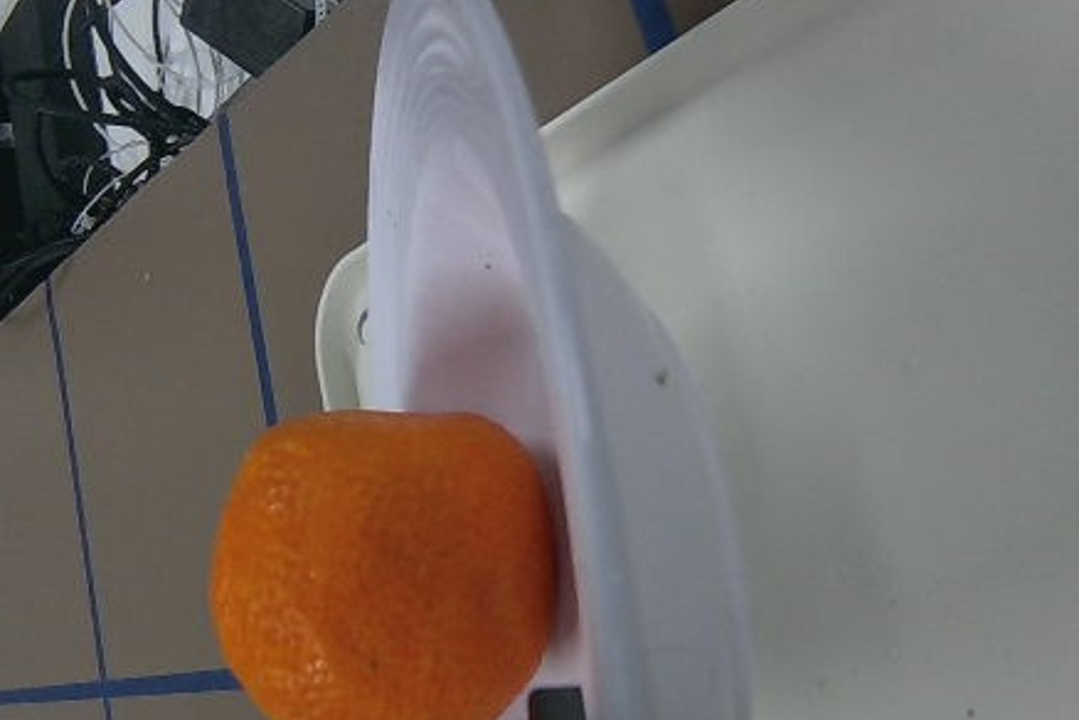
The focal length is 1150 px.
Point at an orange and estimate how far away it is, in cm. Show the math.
Pixel: (385, 563)
Endpoints: (213, 580), (555, 580)
Apparent size = 555 - 213 = 342 px
True size: about 5.7 cm
Depth = focal length * true size / apparent size = 1150 * 5.7 / 342 = 19.2 cm
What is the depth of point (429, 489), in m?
0.190
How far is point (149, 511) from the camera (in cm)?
56.9
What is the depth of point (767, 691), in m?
0.280
